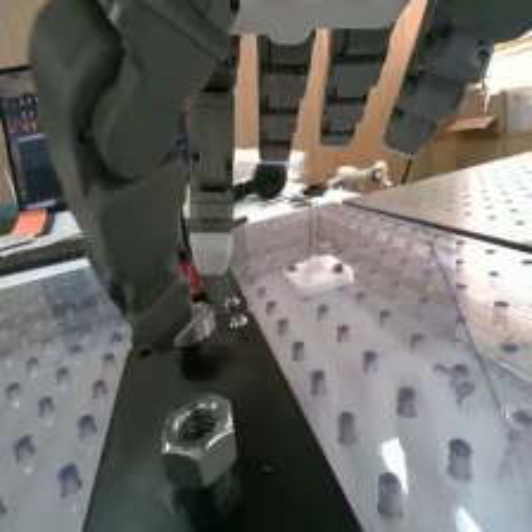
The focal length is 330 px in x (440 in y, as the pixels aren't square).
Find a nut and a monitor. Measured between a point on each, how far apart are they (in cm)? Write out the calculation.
Nut: pixel (193, 457), depth ~ 7.9 cm
Monitor: pixel (36, 184), depth ~ 93.7 cm
Gap across the image ~ 69.1 cm
Depth gap = 93.7 - 7.9 = 85.8 cm
Straight-line distance = sqrt(gap across the image**2 + depth gap**2) = sqrt(69.1**2 + 85.8**2) = 110.2 cm
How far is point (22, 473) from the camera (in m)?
0.122
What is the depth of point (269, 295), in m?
0.221
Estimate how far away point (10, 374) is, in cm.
19.1
